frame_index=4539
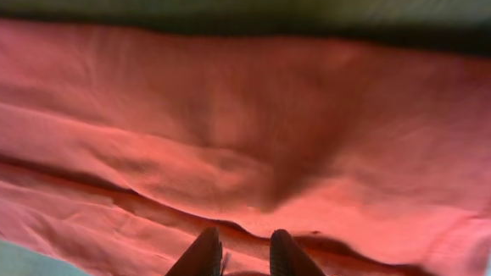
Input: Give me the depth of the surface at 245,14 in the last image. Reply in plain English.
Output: Relative to the camera, the surface at 245,14 in the last image sits at a depth of 102 millimeters.
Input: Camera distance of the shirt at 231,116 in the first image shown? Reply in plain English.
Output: The photo places the shirt at 231,116 in the first image shown at a depth of 113 millimeters.
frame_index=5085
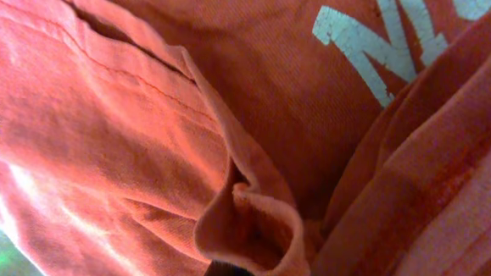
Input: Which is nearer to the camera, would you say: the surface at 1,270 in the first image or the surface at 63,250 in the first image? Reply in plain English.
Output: Depth-wise, of the surface at 1,270 in the first image and the surface at 63,250 in the first image, the nearer is the surface at 63,250 in the first image.
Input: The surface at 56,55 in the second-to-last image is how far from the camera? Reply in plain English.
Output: The estimated depth of the surface at 56,55 in the second-to-last image from the camera is 135 millimeters.
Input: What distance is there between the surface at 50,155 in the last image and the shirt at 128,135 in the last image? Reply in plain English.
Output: Measured point to point, the surface at 50,155 in the last image and the shirt at 128,135 in the last image are 40 millimeters apart.
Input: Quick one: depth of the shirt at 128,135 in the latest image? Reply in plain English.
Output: The shirt at 128,135 in the latest image lies at roughly 111 millimeters from the camera.
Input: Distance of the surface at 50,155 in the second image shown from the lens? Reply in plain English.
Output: The distance from the camera to the surface at 50,155 in the second image shown comes out to 119 millimeters.
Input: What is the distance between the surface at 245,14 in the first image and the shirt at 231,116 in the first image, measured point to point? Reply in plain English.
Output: A string stretched from the surface at 245,14 in the first image to the shirt at 231,116 in the first image would measure 39 millimeters.
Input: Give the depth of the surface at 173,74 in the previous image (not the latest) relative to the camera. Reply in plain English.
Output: The surface at 173,74 in the previous image (not the latest) lies at roughly 115 millimeters from the camera.
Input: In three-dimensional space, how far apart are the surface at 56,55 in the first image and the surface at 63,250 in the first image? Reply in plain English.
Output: The straight-line distance between the surface at 56,55 in the first image and the surface at 63,250 in the first image is 168 millimeters.
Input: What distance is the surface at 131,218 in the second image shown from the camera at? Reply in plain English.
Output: The estimated depth of the surface at 131,218 in the second image shown from the camera is 127 millimeters.
